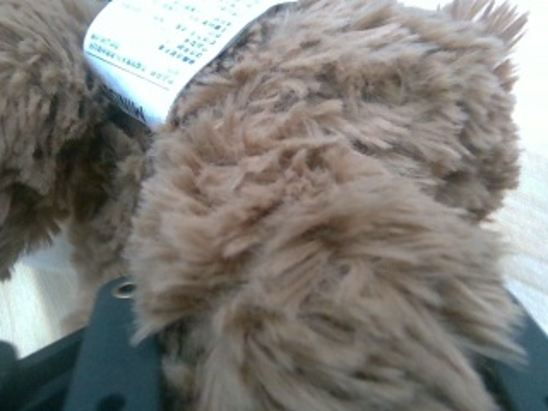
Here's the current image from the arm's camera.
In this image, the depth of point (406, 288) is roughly 6.4 cm.
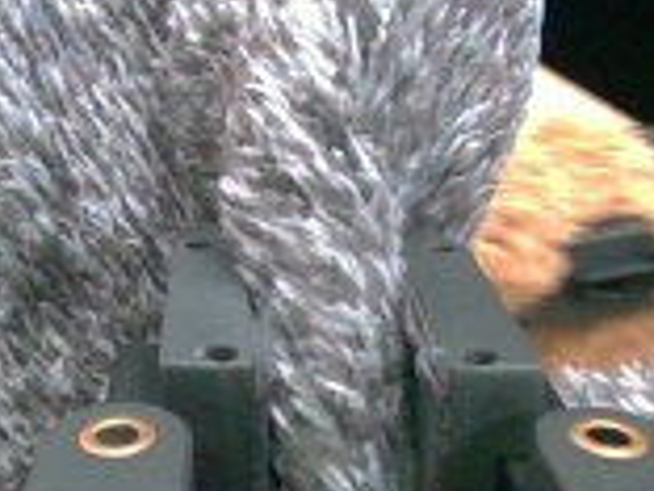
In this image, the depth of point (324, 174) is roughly 9.8 cm.
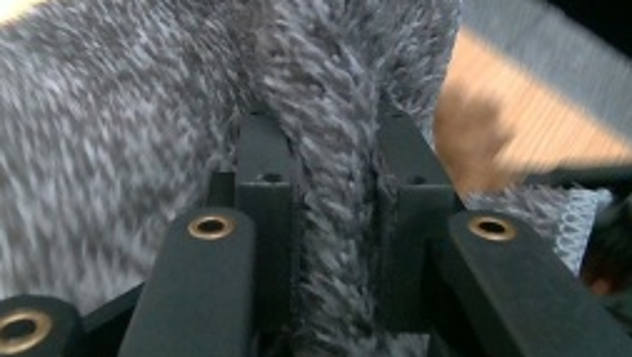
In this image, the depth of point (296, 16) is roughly 9.8 cm.
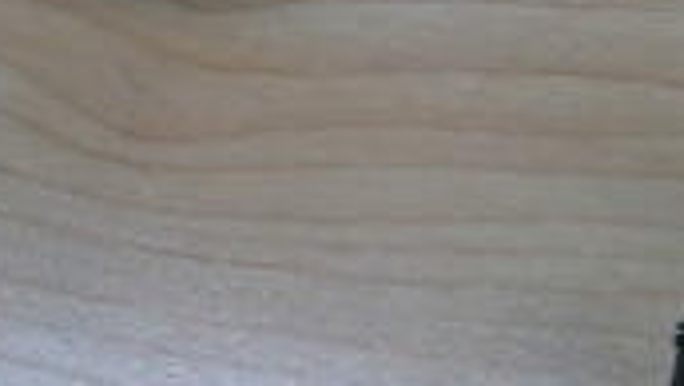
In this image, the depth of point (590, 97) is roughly 13.5 cm.
